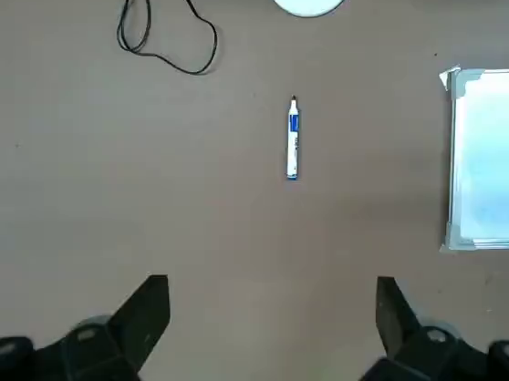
In the wrist camera image, does the gripper need to move up or down to point straight at the marker?
Up.

What is the remaining forward travel for the fingers to reach the marker? No need to be exact. Say it as you would aloud.
Four hundred thirty-five millimetres.

